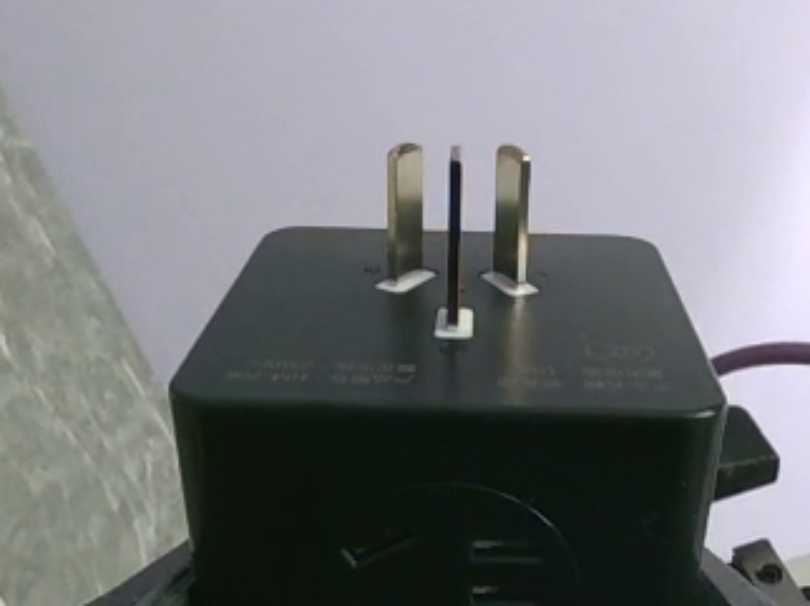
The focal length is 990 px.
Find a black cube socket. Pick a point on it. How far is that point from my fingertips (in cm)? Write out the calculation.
Where the fingertips would meet: pixel (458, 548), depth ≈ 14.9 cm
Black cube socket: pixel (446, 531), depth ≈ 10.7 cm
Forward = object depth − fingertip depth = 10.7 − 14.9 = -4.2 cm
Right of the fingertips ≈ 0.0 cm
Down from the fingertips ≈ -0.7 cm
Straight-line distance = √(forward² + right² + down²) = √((-4.2)² + 0.0² + (-0.7)²) = 4.3 cm
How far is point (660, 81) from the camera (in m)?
0.715
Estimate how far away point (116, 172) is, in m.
0.742
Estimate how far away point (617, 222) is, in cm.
72.8
